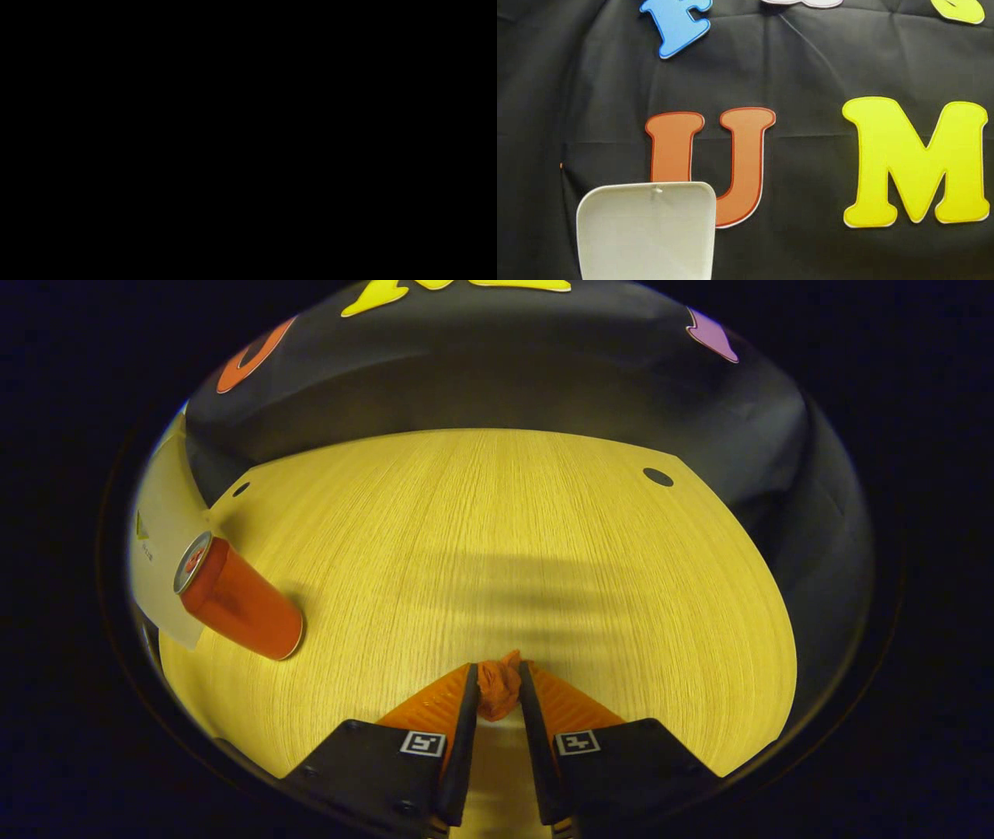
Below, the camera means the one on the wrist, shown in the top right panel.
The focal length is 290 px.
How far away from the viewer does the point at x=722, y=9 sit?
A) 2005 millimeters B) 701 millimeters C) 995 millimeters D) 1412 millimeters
B
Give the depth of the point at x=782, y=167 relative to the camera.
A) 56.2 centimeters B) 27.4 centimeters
A
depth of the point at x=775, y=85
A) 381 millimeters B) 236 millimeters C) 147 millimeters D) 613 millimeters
D
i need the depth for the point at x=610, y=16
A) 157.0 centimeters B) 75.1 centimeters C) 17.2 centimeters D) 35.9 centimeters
B
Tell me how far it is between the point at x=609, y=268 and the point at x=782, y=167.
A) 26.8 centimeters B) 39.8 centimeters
B
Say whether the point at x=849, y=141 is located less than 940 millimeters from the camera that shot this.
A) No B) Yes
B
